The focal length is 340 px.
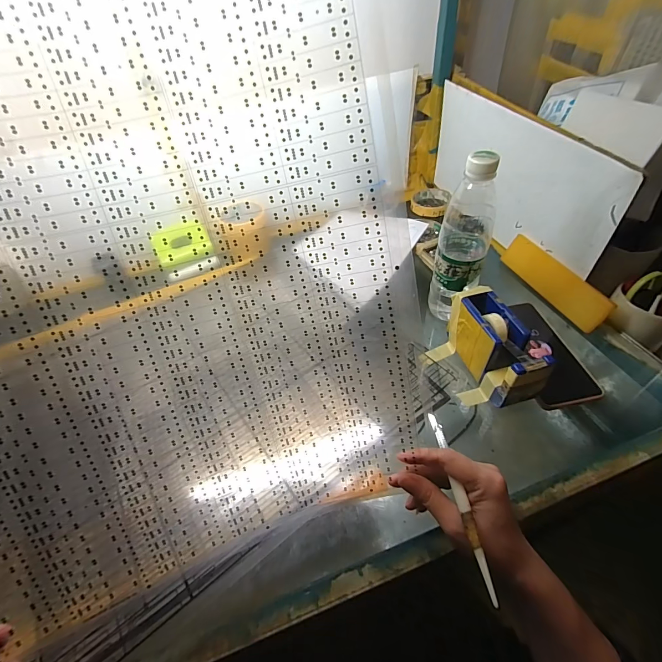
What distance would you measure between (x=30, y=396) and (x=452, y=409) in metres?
0.58

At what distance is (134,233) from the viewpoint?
23.4 centimetres

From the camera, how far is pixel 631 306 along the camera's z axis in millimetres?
471

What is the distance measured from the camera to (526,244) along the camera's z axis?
22.39 inches

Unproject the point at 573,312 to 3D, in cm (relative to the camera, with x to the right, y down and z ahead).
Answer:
(35.3, -2.7, 49.7)

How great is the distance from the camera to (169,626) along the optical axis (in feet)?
1.01

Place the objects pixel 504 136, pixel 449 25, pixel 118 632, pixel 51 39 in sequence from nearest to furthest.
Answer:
pixel 51 39 < pixel 118 632 < pixel 504 136 < pixel 449 25

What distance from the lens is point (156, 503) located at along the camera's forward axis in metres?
0.27

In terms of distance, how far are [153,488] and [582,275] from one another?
590mm

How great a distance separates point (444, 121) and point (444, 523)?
72.9 cm

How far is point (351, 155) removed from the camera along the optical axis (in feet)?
0.72

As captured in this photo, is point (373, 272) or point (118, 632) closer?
point (373, 272)

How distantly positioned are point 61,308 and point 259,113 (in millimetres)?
183

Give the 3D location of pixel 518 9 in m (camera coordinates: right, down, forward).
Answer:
(0.369, -0.635, 0.675)

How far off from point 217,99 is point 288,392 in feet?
0.70

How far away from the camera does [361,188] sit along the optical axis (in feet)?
0.75

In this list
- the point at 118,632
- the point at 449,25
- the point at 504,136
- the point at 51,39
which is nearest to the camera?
the point at 51,39

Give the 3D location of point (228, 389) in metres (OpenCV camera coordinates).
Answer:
(-0.082, 0.047, 0.273)

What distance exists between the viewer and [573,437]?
1.867 ft

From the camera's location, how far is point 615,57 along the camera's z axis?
519 mm

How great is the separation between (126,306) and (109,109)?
124 millimetres

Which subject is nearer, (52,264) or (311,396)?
(52,264)

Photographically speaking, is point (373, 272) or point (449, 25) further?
point (449, 25)
